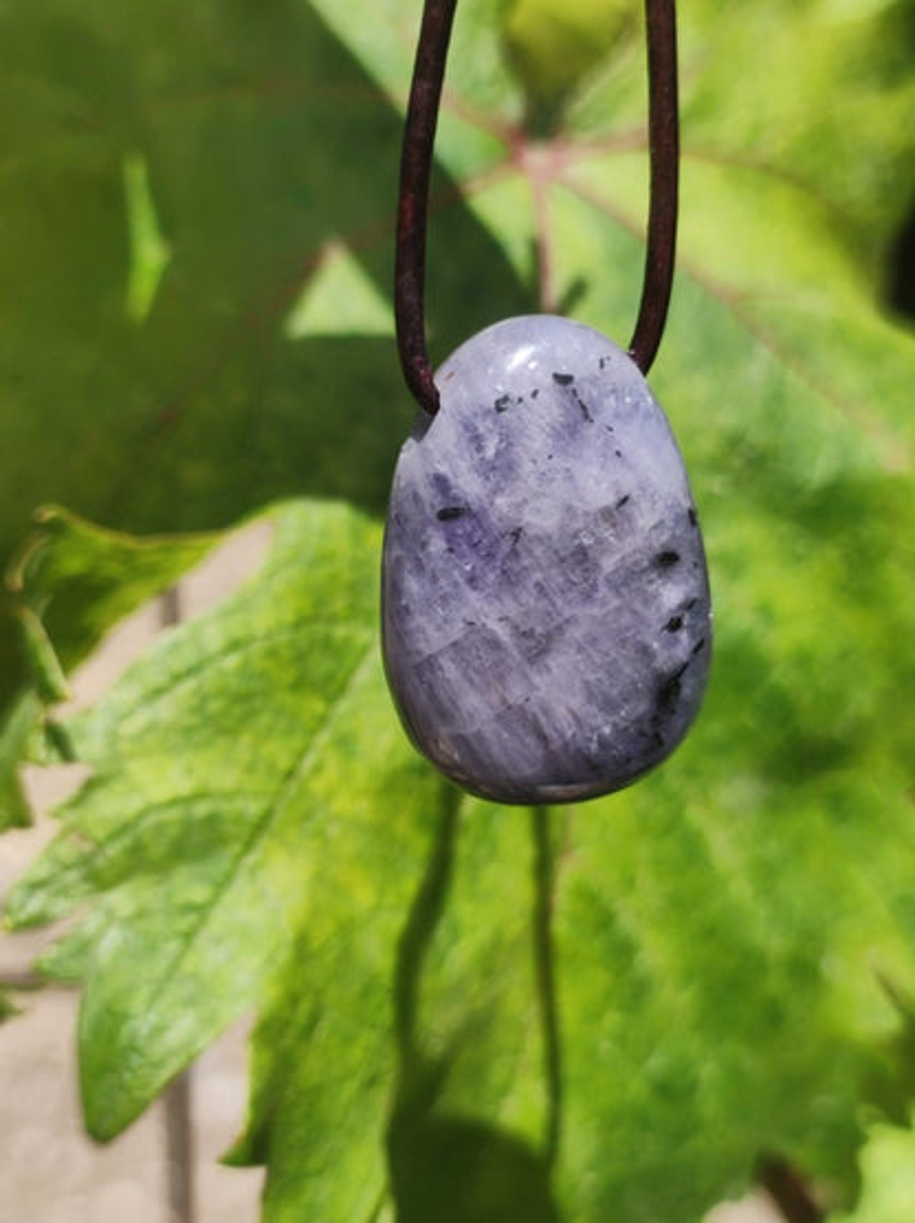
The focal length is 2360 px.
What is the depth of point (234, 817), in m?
0.185
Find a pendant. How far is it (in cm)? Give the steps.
Position in the image: (542, 570)
Endpoints: (537, 315), (550, 799)
Apparent span = sqrt((550 - 537)^2 + (799 - 315)^2) = 484 px
Actual span: about 2.9 cm
Distance = focal length * actual span / apparent span = 2360 * 2.9 / 484 = 14.1 cm
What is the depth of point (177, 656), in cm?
18.3
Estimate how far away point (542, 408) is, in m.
0.140
